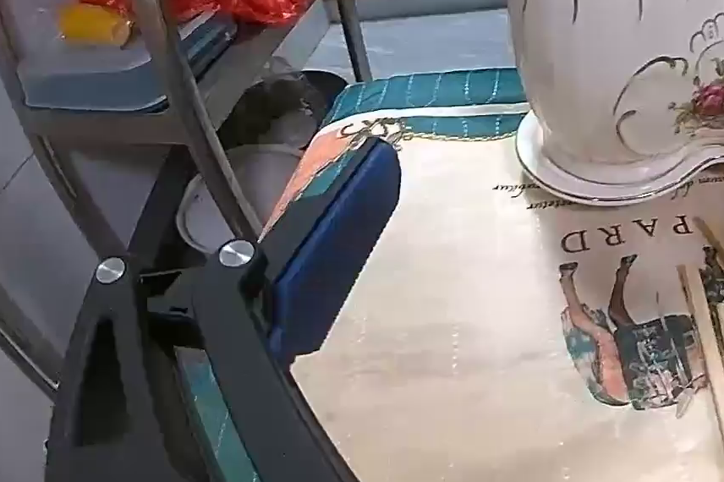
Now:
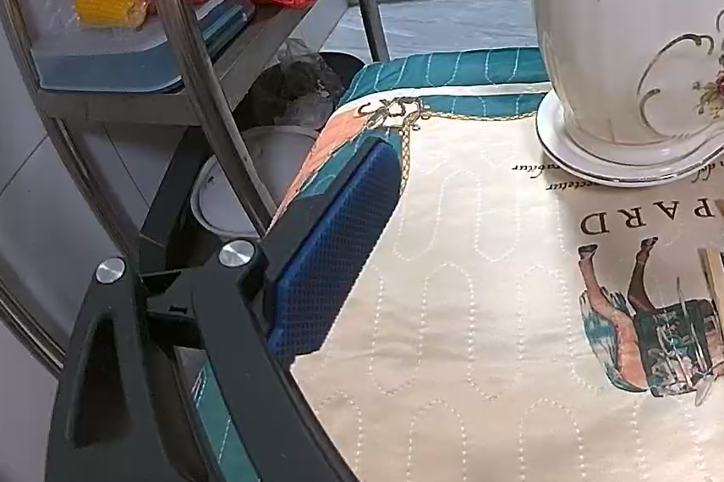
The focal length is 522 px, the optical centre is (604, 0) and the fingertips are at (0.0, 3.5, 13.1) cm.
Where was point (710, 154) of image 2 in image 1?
[688, 172]
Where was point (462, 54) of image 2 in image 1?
[442, 75]
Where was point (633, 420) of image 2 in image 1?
[616, 433]
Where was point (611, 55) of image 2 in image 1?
[586, 77]
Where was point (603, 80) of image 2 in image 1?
[579, 102]
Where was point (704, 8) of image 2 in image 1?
[678, 31]
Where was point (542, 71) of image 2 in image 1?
[521, 92]
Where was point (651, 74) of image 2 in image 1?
[626, 96]
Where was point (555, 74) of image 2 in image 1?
[533, 96]
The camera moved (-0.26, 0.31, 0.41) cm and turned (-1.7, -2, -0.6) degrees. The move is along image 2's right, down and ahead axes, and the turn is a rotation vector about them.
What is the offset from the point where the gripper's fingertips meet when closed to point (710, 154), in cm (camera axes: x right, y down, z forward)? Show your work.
In image 1: (688, 172)
Lens distortion: small
Without the rotation = (688, 172) rotated by (1.7, 2, 0.6) degrees = (704, 157)
Disparity in x = 704 - 710 = -6 px, too small to triangulate
Depth by eye: about 23.3 cm
Right of the camera: about 5.0 cm
Down from the camera: about 7.2 cm
From the fingertips = (right, down, depth) - fingertips = (5.0, 7.2, 23.3) - (0.0, 3.5, 13.1) = (5.0, 3.7, 10.2) cm
Is that point where the fingertips would close? no
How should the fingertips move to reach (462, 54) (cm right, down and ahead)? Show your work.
In image 1: (442, 75)
Lens distortion: small
Without the rotation = (442, 75) rotated by (1.7, 2, 0.6) degrees = (462, 57)
Disparity in y = 57 - 54 = 3 px, too small to triangulate
Depth by eye: about 32.7 cm
Right of the camera: about -9.2 cm
Down from the camera: about 3.5 cm
From the fingertips = (right, down, depth) - fingertips = (-9.2, 3.5, 32.7) - (0.0, 3.5, 13.1) = (-9.2, 0.0, 19.6) cm
Is that point where the fingertips would close? no
